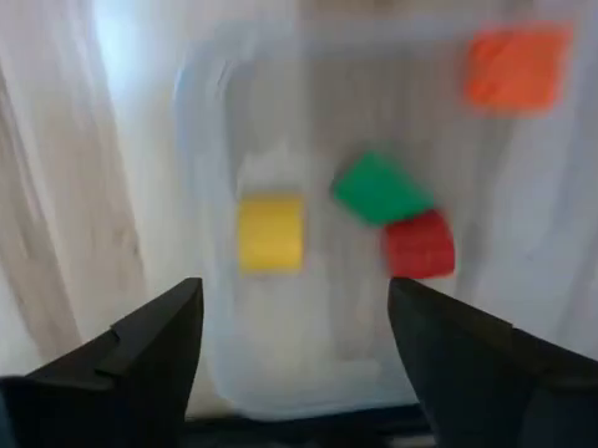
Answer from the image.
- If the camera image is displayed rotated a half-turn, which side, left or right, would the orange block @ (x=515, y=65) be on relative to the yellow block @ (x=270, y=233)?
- left
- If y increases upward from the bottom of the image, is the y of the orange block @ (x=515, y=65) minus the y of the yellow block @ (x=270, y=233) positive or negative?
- positive
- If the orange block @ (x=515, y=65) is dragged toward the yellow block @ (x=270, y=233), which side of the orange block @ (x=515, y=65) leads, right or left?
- left
